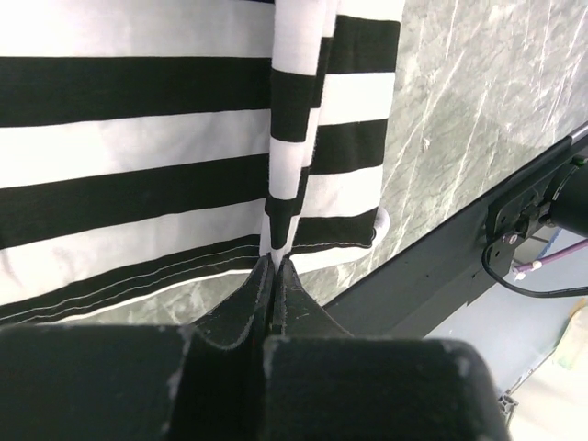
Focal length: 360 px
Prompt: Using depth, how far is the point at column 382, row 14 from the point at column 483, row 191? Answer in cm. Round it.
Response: about 18 cm

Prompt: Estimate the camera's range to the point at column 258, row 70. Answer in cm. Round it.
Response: about 14 cm

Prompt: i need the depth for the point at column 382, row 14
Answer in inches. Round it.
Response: about 6 in

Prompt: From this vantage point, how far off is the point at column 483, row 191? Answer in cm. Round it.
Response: about 28 cm

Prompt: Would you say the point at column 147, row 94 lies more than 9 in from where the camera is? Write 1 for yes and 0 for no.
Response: 0

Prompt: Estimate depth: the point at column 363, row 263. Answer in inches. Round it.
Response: about 9 in

